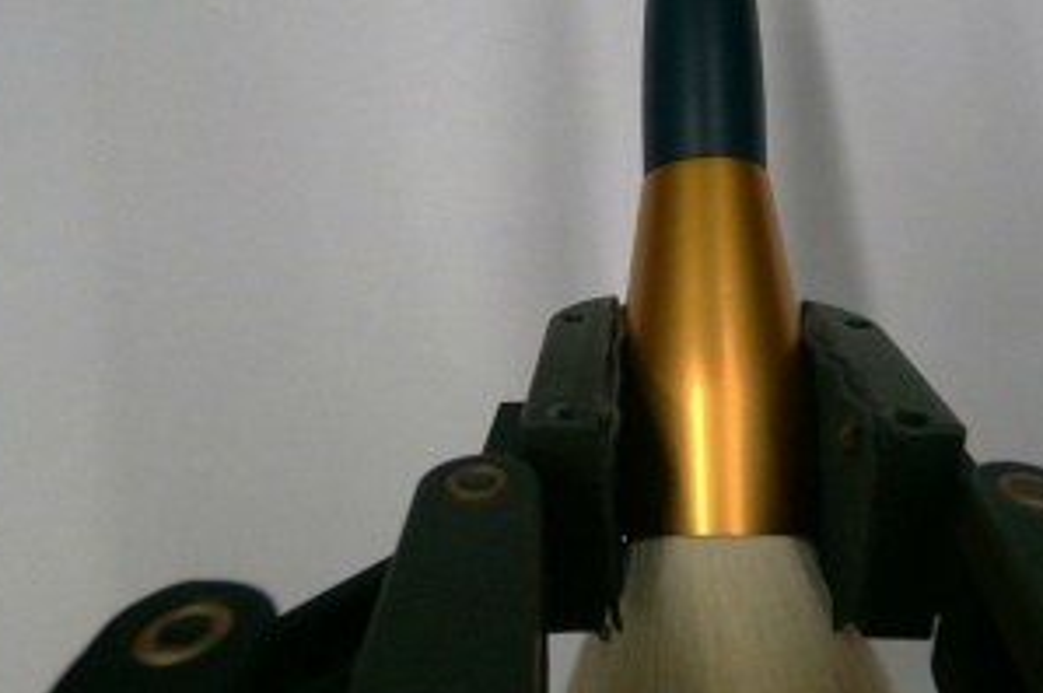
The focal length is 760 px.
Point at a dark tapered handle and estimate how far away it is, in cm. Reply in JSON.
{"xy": [708, 92], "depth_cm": 9.2}
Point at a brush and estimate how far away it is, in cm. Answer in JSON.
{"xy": [729, 652], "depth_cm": 6.8}
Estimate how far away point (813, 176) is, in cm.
18.6
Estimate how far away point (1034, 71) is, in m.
0.192
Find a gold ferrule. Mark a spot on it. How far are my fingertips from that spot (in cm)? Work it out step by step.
Where the fingertips would meet: pixel (692, 348), depth ≈ 11.2 cm
Gold ferrule: pixel (712, 453), depth ≈ 8.1 cm
Forward = object depth - fingertip depth = 8.1 - 11.2 = -3.1 cm
Right of the fingertips ≈ 0.0 cm
Down from the fingertips ≈ 0.9 cm
Straight-line distance = √(forward² + right² + down²) = √((-3.1)² + 0.0² + 0.9²) = 3.2 cm
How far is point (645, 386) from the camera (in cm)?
8.7
